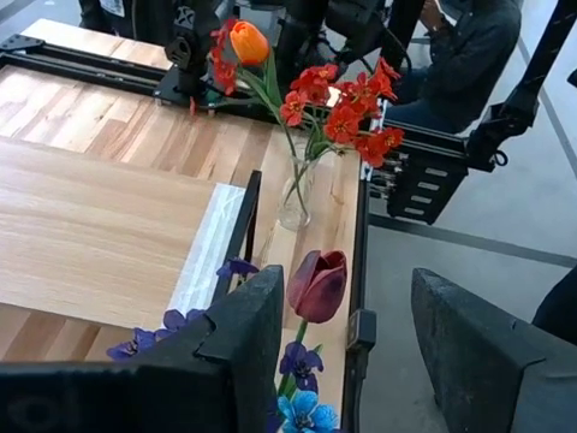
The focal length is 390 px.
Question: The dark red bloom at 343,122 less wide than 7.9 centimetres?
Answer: yes

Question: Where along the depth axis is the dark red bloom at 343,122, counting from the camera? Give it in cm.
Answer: 40.8

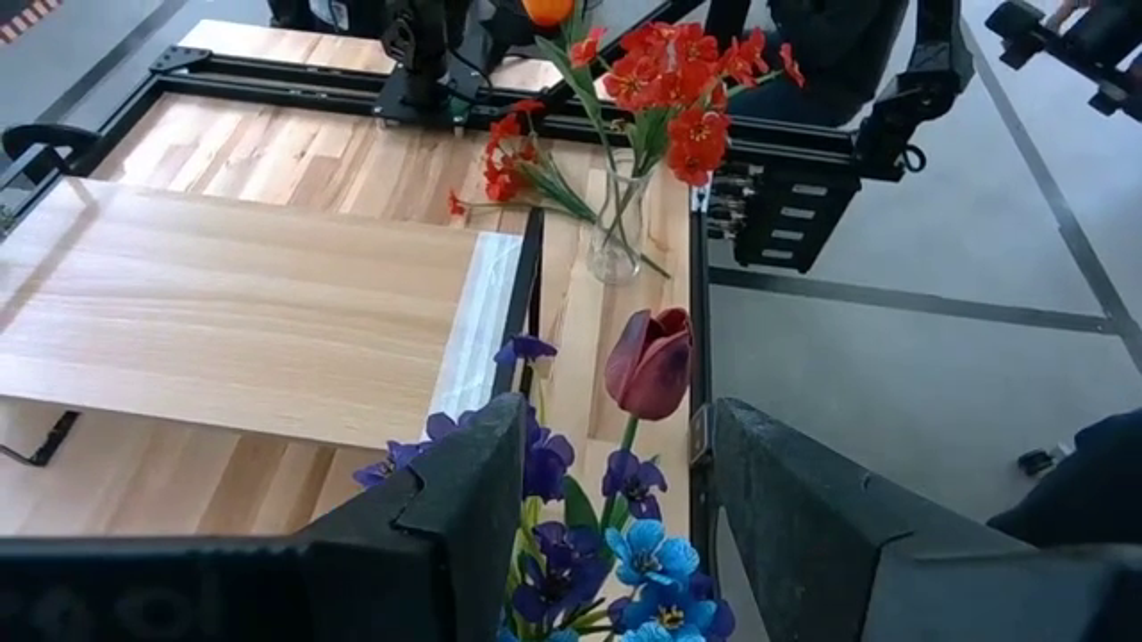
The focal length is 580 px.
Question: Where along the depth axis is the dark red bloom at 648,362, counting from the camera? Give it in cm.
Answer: 22.6

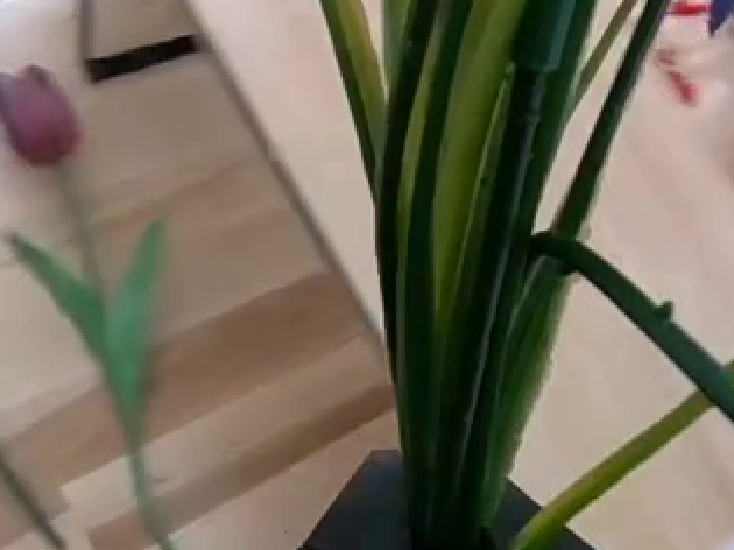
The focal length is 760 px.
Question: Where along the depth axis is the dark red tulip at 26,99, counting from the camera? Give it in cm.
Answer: 36.5

